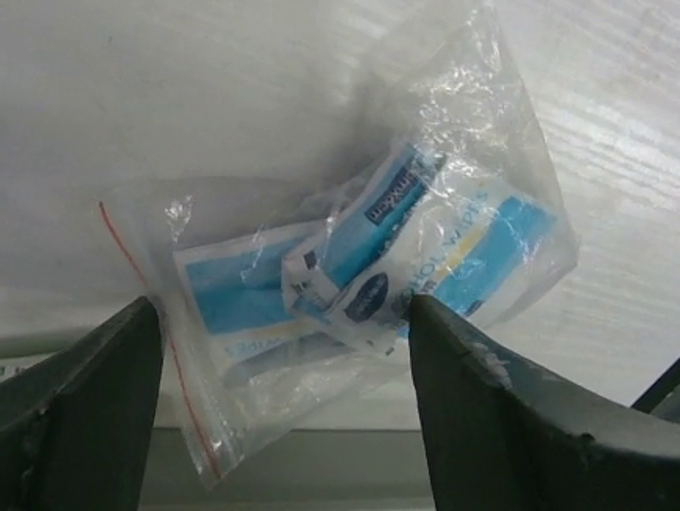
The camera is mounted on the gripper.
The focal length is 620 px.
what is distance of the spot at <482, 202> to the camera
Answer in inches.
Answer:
Roughly 5.4 in.
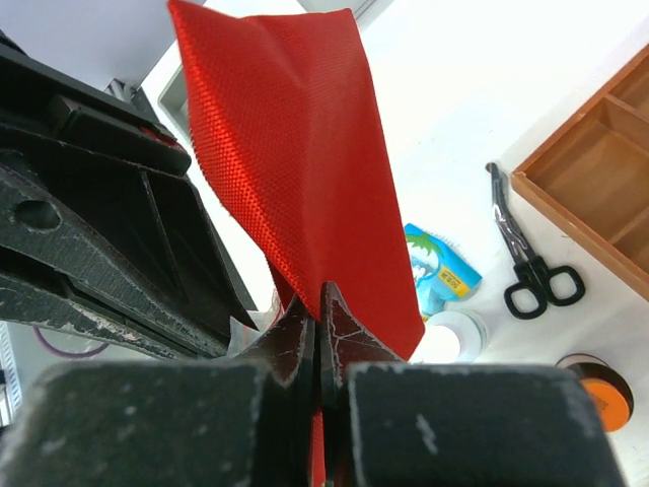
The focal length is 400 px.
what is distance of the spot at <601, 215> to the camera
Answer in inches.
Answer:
Roughly 12.7 in.
